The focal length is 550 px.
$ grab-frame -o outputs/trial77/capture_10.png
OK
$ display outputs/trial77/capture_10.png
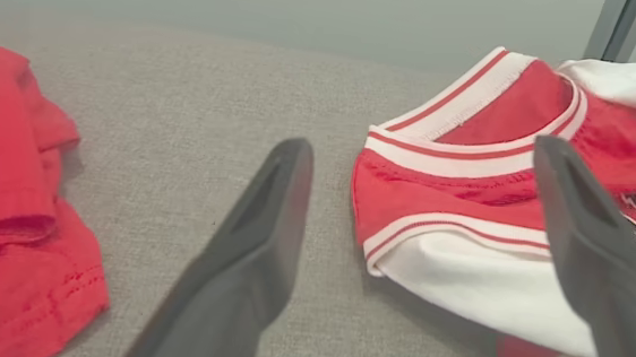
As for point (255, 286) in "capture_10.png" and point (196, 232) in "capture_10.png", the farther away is point (196, 232) in "capture_10.png".
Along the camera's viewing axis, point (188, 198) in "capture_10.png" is 10.6 inches out.
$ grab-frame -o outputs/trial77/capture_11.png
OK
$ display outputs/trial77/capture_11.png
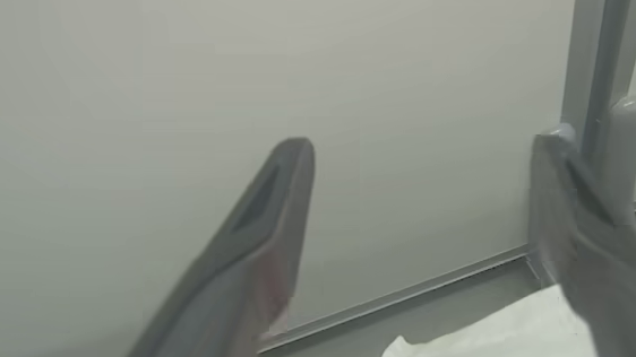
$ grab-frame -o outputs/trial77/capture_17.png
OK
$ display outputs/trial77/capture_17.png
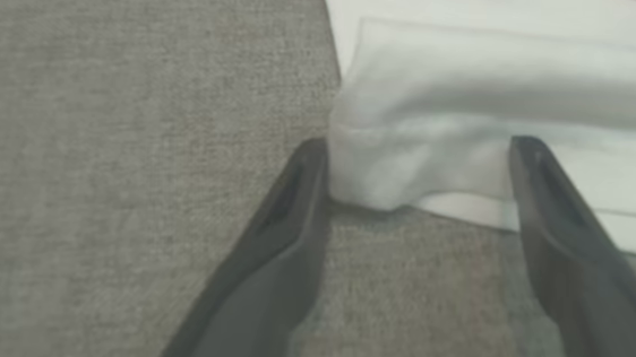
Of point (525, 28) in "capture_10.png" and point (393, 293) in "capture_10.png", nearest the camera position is point (393, 293) in "capture_10.png".
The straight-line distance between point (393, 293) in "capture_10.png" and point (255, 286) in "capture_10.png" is 6.3 inches.
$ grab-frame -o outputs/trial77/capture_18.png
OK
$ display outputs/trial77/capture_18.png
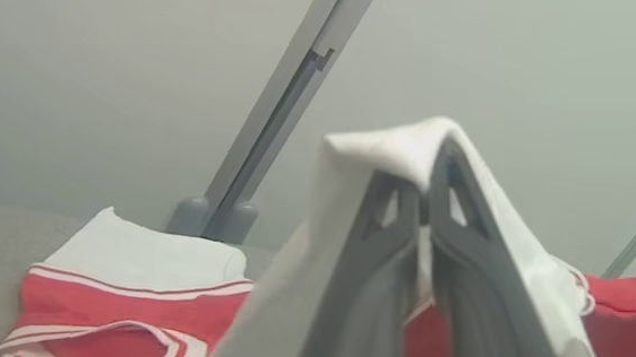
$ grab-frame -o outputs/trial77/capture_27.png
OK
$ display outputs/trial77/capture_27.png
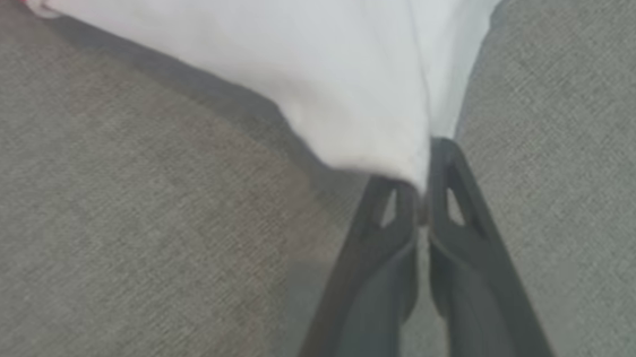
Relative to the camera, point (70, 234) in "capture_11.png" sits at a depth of 15.7 inches.
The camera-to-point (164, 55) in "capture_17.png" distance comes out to 4.7 inches.
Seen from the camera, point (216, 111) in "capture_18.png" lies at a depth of 27.9 inches.
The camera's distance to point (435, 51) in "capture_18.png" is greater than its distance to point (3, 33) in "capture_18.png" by 7.0 inches.
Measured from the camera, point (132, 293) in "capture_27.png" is 6.3 inches away.
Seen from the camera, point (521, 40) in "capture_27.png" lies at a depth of 7.6 inches.
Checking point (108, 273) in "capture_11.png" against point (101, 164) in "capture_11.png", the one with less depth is point (101, 164) in "capture_11.png".
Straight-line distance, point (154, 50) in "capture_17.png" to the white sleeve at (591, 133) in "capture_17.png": 3.6 inches.
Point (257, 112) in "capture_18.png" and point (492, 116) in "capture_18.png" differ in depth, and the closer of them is point (257, 112) in "capture_18.png".
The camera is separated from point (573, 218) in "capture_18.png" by 42.7 inches.
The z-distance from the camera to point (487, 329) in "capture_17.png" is 3.8 inches.
